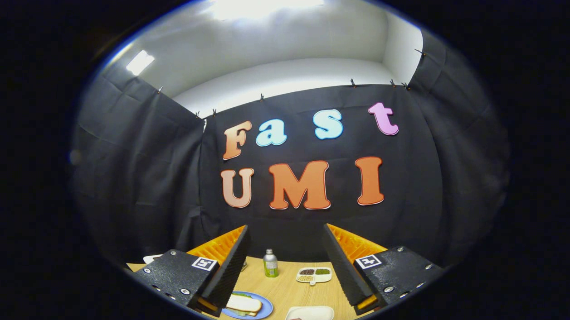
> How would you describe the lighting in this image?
The scene is lit by bright overhead lights, while the edges around the fisheye view are black.
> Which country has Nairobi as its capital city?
Kenya
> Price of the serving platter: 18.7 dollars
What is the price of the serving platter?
18.7 dollars
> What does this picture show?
A fisheye view from a gripper shows its two jaws over a wooden table with a bottle and dishes, in front of black cloth bearing colourful letters that spell "Fast UMI".
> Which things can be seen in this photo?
There are gripper jaws, a bottle, a blue plate, a white compartment tray, a wooden table, black cloth and colourful letters.
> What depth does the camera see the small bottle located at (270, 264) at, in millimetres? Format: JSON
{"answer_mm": 489}
